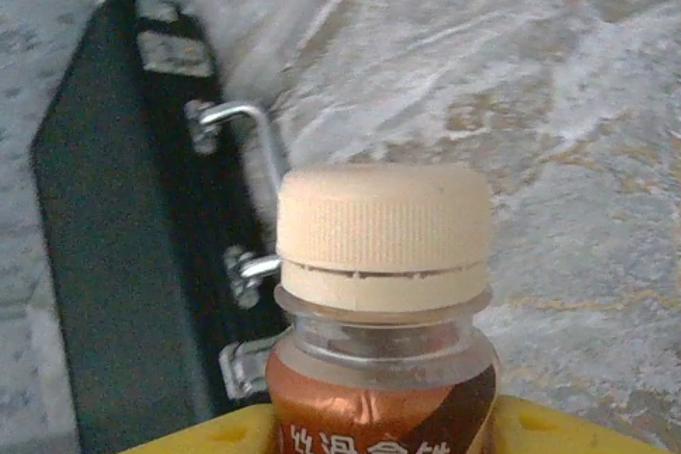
To get to the bottle, does the cream cap seen at column 378, row 236 need to travel up or down in the frame?

Down.

Quick one: the cream cap seen at column 378, row 236 wider than 0.9 cm?

Yes.

